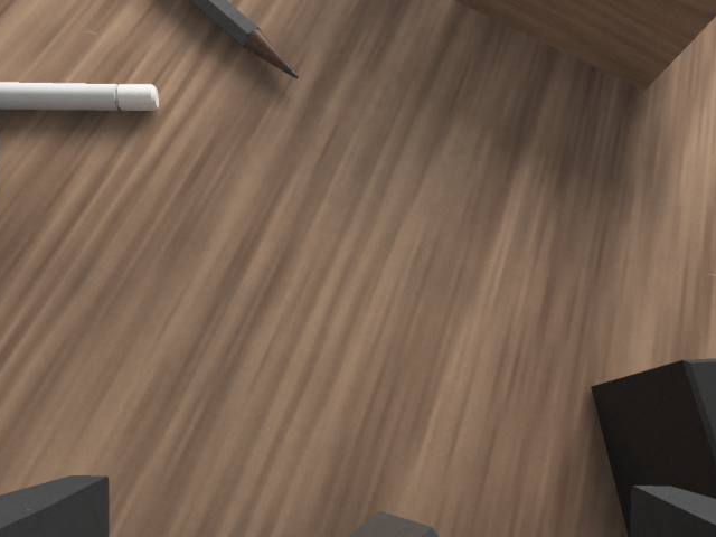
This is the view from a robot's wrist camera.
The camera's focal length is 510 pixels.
For the pen at (x=10, y=95) and the point at (x=214, y=2), whose distance to the camera is larger?
=> The point at (x=214, y=2) is more distant.
Which has the larger distance to the camera, the point at (x=263, y=75) or the point at (x=65, y=377)?
=> The point at (x=263, y=75) is further.
Determine whether the point at (x=288, y=484) is positioned farther from the camera than the point at (x=666, y=289). Return a boolean.
=> False
Measure the point at (x=65, y=377) to the pen at (x=10, y=95), straight line.
=> Around 9.2 centimeters.
More than 30 centimeters between the camera and the point at (x=578, y=367)? Return a boolean.
=> False
Say the depth of the point at (x=595, y=455).
=> Maybe 14.9 centimeters.
